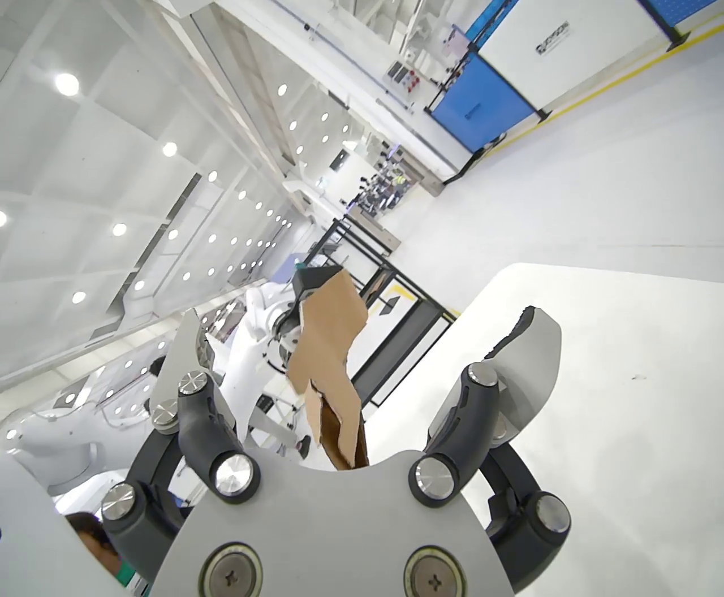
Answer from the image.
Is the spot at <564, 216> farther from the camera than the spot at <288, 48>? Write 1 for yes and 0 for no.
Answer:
0
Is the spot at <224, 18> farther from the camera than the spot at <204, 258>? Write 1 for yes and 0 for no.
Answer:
0
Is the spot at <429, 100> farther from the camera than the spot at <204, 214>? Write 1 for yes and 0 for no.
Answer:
0
